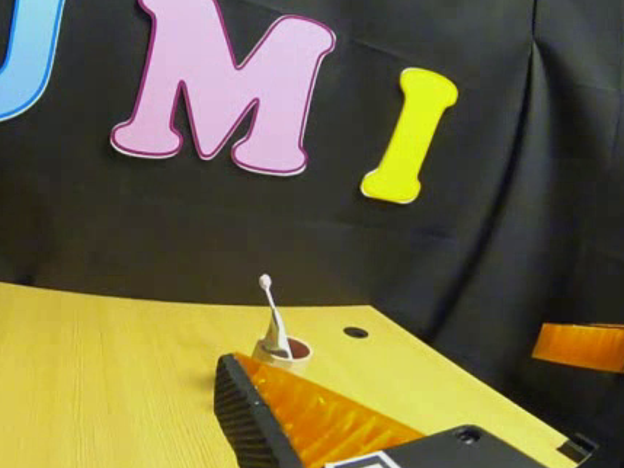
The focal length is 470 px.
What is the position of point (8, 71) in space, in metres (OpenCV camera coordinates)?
(-0.409, -0.256, 0.504)

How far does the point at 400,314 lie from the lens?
3.637 ft

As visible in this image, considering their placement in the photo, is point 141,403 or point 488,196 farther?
point 488,196

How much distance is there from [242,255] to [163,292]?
0.528ft

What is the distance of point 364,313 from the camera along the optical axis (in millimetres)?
1053

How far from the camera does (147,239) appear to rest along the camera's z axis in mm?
736

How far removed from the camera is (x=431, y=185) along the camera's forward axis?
96.5 centimetres

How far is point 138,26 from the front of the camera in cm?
57.8

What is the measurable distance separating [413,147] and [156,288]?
571mm

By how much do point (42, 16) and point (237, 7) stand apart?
0.988 ft

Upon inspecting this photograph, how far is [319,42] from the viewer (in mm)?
716

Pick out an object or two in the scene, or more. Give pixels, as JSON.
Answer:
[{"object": "toothbrush", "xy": [269, 307]}]

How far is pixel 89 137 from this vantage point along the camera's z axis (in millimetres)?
613

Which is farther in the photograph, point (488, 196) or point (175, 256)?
point (488, 196)

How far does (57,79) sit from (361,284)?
74.7 cm

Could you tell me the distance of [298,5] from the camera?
26.70 inches

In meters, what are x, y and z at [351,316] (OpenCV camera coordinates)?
(0.096, 0.201, 1.016)

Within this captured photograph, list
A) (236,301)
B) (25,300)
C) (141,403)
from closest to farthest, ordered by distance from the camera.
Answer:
(141,403) → (25,300) → (236,301)
